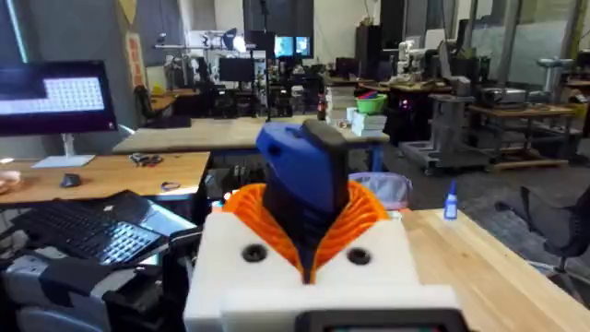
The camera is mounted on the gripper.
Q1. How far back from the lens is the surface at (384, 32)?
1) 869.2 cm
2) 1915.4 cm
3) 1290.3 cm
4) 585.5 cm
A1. 4

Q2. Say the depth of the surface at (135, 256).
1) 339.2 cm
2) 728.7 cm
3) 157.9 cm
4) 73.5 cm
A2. 4

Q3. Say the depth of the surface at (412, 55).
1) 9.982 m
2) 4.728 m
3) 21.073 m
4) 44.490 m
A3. 2

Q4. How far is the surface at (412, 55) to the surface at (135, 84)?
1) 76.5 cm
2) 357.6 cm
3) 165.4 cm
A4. 2

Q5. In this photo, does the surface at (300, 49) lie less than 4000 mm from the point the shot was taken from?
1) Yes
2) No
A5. 2

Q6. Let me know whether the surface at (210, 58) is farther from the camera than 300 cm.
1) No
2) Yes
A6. 2

